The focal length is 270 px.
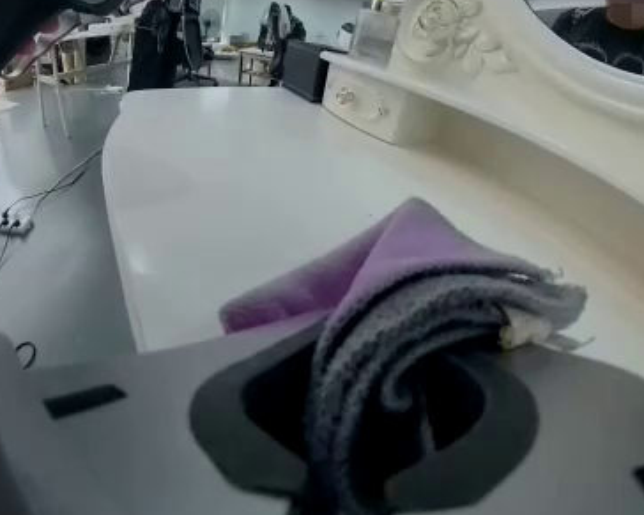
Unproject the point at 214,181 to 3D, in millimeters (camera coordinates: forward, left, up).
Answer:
(208, 88, 58)

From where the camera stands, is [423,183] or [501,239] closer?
[501,239]

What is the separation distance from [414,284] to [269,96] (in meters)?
0.452

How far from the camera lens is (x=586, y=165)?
14.8cm

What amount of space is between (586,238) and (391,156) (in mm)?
256

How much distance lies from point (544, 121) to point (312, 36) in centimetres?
467.0

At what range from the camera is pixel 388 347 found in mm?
72

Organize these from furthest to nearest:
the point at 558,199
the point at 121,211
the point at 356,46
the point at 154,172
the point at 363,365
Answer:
the point at 356,46 → the point at 558,199 → the point at 154,172 → the point at 121,211 → the point at 363,365

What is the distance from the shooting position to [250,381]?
6.6 cm

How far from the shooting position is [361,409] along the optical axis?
0.075 metres

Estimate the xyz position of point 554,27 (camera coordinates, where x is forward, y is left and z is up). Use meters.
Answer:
(0.169, -0.285, 0.267)

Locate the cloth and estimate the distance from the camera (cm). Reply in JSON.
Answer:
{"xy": [407, 292], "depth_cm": 7.4}

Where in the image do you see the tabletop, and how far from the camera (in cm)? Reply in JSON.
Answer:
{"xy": [227, 184], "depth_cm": 20.7}

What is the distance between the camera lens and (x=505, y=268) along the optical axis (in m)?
0.069

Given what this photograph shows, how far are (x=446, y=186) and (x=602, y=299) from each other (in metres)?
0.188

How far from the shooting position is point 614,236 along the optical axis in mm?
208

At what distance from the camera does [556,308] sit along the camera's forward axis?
0.061 metres

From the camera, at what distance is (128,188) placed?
183mm

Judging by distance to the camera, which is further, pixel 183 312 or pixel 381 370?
pixel 183 312
